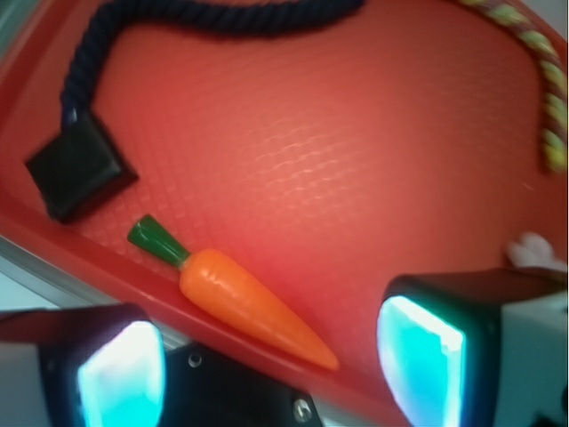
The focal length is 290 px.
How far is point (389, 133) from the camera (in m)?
0.164
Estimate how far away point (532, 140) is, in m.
0.167
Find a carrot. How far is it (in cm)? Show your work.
Location: (216, 284)
Opposite edges: (134, 226), (337, 368)
Size in pixels = sqrt((337 - 134)^2 + (368 - 226)^2) = 248 px
Actual size ≈ 12.3 cm
Depth = focal length * actual size / size in pixels = 290 * 12.3 / 248 = 14.4 cm
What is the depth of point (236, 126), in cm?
16.1
